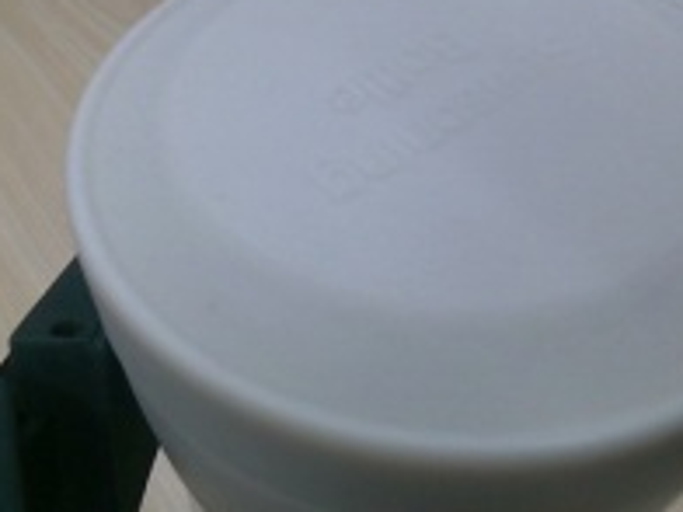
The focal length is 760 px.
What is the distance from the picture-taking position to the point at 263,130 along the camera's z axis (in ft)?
0.207

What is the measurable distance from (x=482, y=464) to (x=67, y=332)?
0.147ft

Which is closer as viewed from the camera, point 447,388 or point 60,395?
point 447,388

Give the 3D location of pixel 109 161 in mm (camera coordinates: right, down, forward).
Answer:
(-19, -8, 61)

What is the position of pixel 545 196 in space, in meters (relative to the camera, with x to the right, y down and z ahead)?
(0.016, -0.005, 0.059)

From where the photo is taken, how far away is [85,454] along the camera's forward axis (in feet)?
0.246

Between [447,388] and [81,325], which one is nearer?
[447,388]

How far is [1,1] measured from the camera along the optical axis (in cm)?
33.6

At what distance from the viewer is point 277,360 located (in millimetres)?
51

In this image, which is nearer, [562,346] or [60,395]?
[562,346]

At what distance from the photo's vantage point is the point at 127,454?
7.8cm

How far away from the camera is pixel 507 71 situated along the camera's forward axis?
68mm

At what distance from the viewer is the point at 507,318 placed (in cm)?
5.3

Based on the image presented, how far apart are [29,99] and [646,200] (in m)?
0.286

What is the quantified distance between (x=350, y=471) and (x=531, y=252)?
0.81 inches

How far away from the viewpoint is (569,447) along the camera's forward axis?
48mm

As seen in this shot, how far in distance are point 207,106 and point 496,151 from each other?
0.98 inches

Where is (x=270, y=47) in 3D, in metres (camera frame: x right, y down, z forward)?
(-0.007, -0.020, 0.069)

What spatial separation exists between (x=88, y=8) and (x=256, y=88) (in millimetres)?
306

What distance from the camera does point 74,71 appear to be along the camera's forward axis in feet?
1.011
